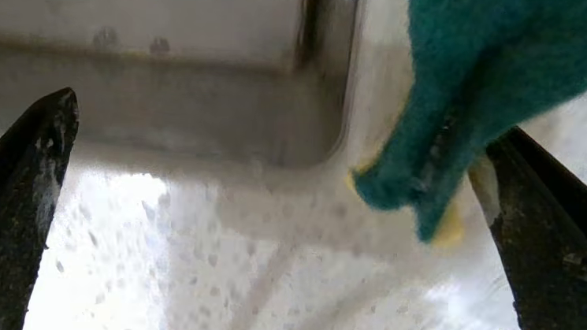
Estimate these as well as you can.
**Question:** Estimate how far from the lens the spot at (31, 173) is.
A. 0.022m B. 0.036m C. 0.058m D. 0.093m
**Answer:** D

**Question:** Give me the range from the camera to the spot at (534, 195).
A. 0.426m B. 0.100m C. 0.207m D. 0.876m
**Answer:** B

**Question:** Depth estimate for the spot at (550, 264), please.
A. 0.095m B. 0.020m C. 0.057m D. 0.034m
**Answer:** A

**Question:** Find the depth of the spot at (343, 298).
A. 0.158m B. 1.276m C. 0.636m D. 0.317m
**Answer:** A

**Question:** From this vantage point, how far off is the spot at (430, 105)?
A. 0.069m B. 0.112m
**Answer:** B

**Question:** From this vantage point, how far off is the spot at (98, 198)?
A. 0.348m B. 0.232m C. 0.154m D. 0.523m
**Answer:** C

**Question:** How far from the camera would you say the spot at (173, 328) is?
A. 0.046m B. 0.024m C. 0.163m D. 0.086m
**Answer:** C

